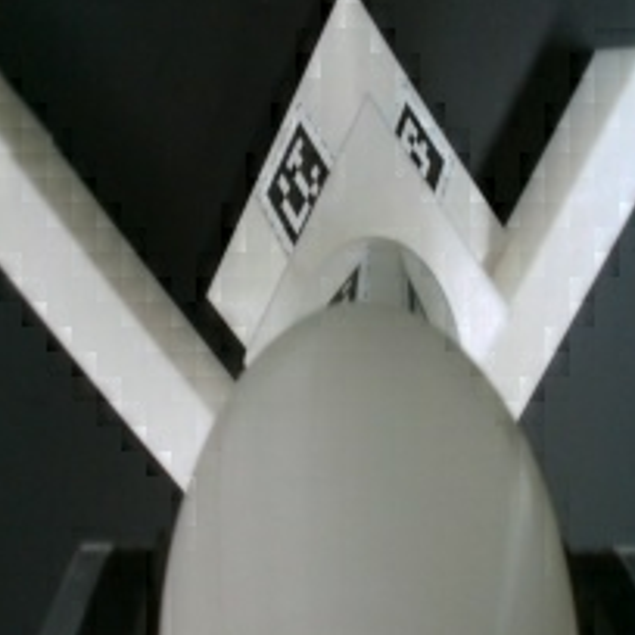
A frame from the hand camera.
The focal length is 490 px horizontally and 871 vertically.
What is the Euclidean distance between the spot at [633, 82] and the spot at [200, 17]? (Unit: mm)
154mm

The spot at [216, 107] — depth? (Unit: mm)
193mm

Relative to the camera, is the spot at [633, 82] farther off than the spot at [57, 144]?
no

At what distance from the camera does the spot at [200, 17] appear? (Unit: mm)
188mm

